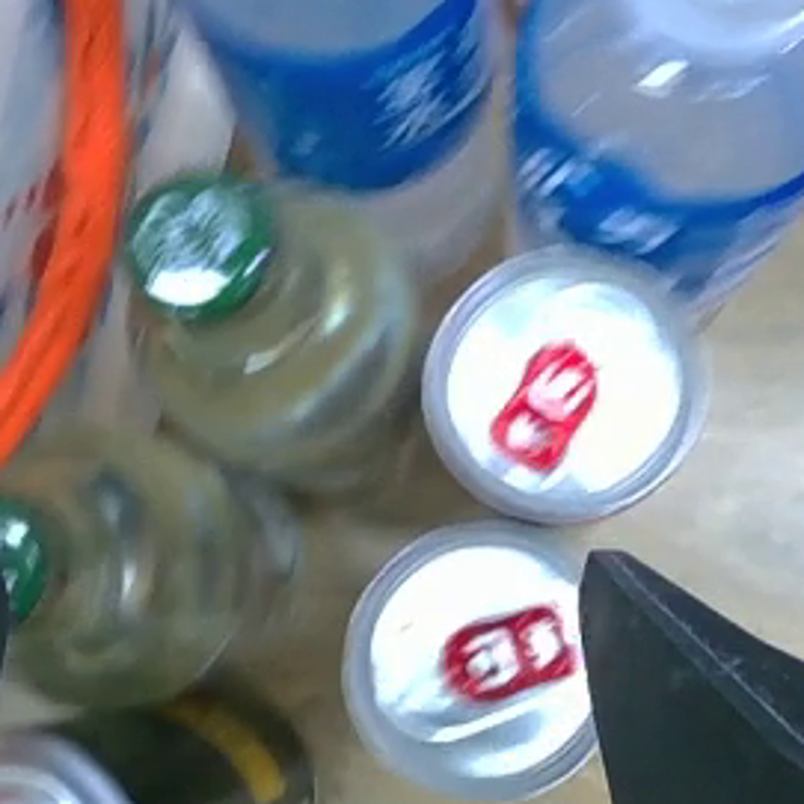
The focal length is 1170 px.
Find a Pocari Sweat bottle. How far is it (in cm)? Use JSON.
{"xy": [692, 96], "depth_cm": 18.0}
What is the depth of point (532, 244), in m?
0.25
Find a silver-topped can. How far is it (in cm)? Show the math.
Location: (467, 695)
Edges: (454, 527), (477, 799)
Apparent span = sqrt((477 - 454)^2 + (799 - 527)^2) = 273 px
Physical span ≈ 5.0 cm
Depth = focal length * physical span / apparent span = 1170 * 5.0 / 273 = 21.4 cm
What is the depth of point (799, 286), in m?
0.34
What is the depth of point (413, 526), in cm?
35.4
